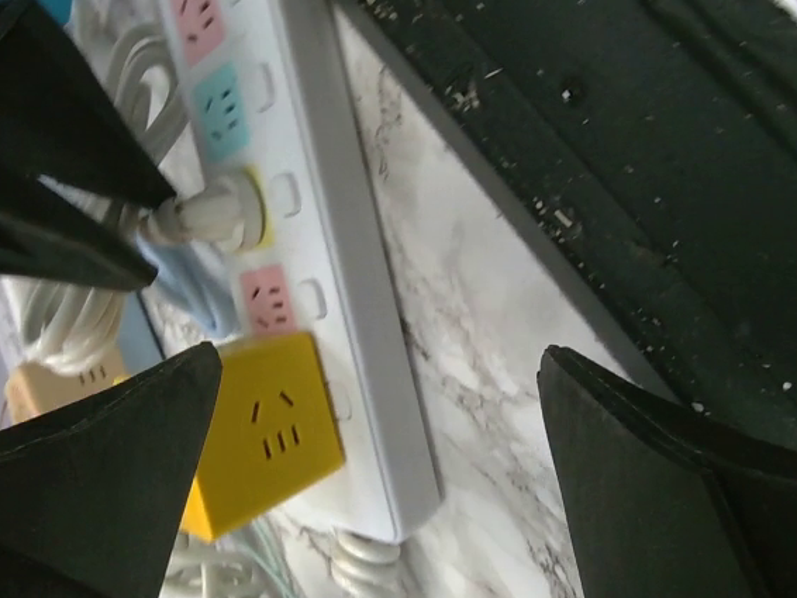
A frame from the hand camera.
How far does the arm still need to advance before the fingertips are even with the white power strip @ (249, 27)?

about 12.8cm

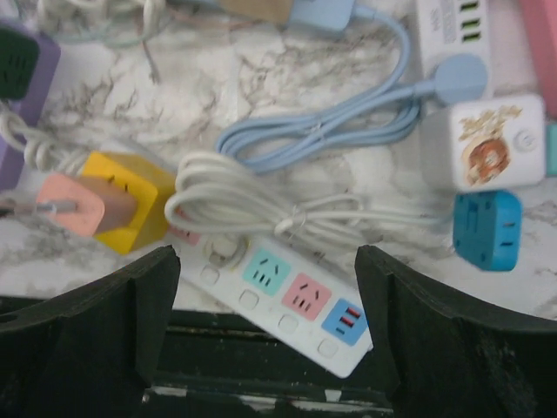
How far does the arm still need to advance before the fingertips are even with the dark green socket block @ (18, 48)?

about 19.5cm

